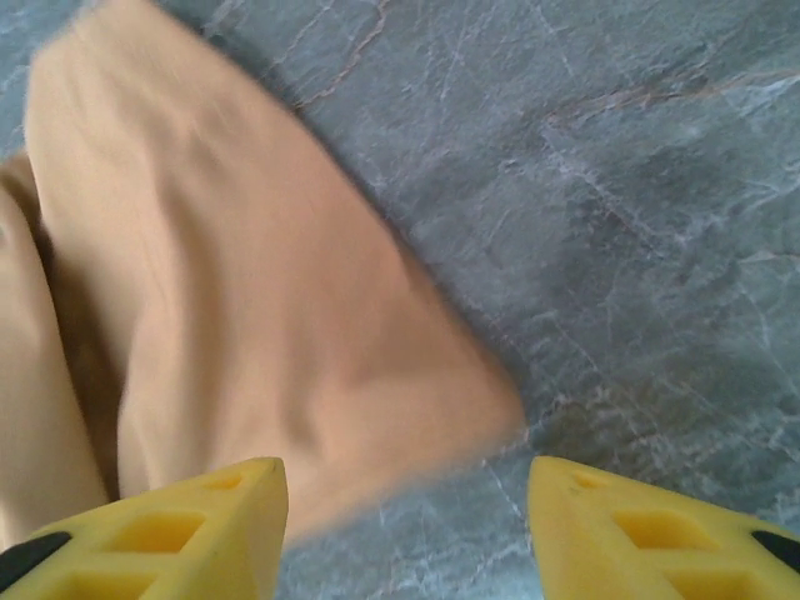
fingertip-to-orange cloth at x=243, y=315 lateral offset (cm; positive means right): -4
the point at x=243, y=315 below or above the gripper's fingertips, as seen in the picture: above
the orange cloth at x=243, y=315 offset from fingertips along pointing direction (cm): 4
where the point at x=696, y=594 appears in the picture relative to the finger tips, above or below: below
